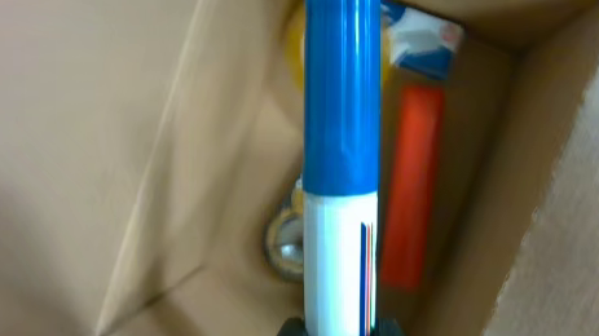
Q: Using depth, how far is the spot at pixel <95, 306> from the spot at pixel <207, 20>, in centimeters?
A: 11.5cm.
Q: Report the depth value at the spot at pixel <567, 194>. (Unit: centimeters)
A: 22.5cm.
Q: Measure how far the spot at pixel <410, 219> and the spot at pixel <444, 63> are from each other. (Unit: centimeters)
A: 8.4cm.
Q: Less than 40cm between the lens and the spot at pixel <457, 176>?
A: Yes.
